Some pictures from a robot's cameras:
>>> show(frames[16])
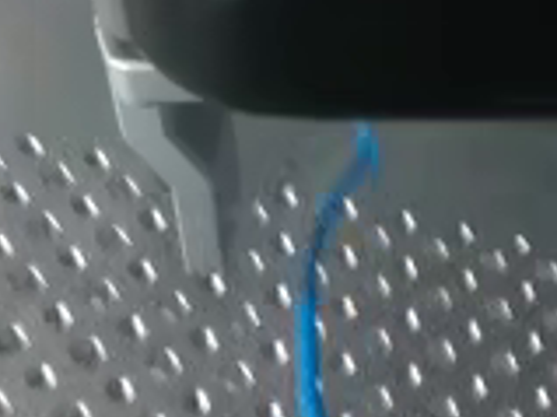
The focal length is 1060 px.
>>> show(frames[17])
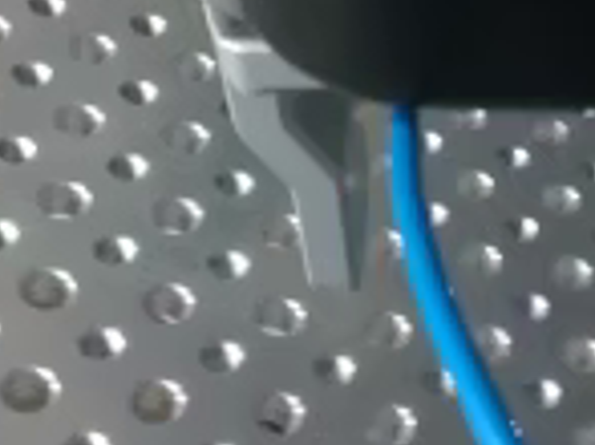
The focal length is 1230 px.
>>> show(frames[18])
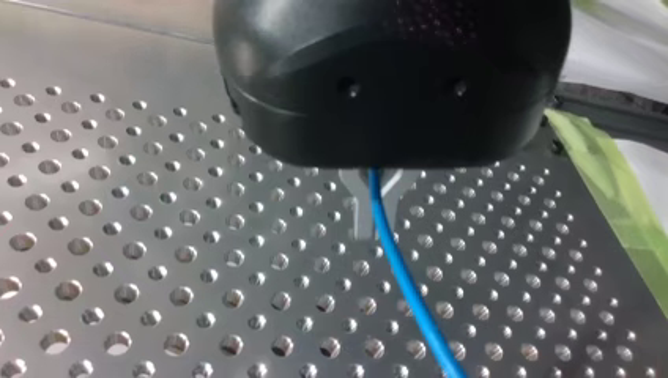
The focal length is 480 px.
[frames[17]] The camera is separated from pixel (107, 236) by 23 cm.
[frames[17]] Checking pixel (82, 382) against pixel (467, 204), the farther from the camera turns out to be pixel (467, 204).
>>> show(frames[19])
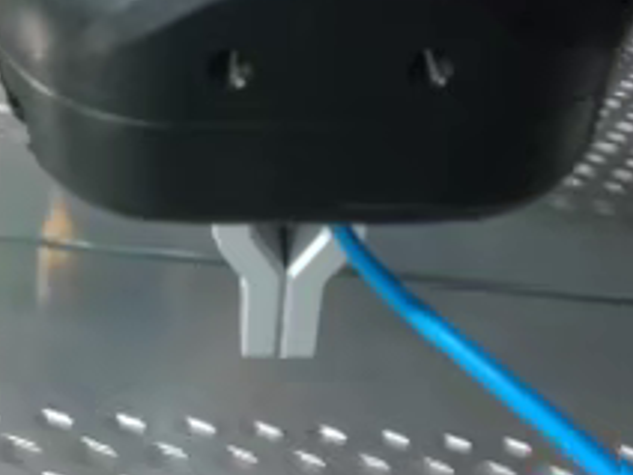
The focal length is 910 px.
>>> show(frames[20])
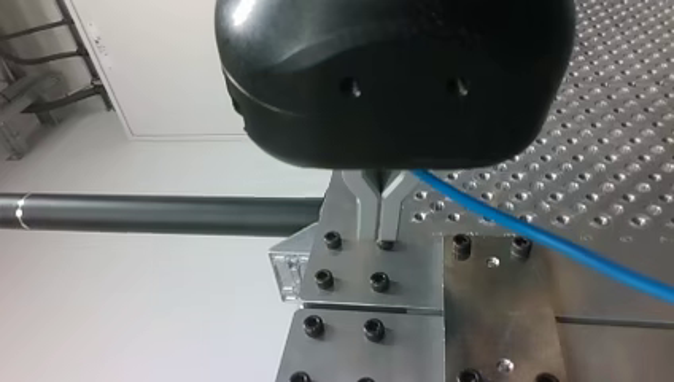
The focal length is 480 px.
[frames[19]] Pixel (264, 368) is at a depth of 28 cm.
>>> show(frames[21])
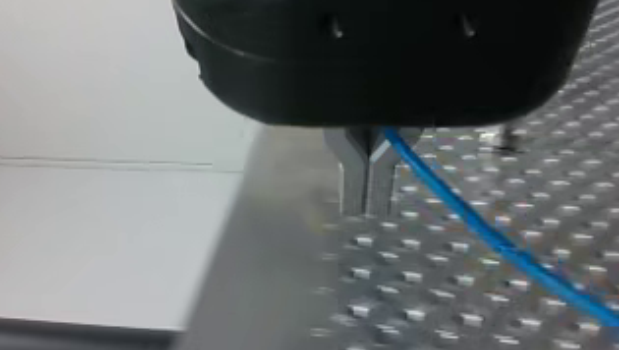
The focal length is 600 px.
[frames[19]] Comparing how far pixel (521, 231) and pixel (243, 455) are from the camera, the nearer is pixel (243, 455).
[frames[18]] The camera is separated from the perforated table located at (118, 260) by 19 cm.
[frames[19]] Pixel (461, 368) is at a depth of 30 cm.
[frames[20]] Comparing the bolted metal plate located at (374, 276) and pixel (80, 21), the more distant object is pixel (80, 21).
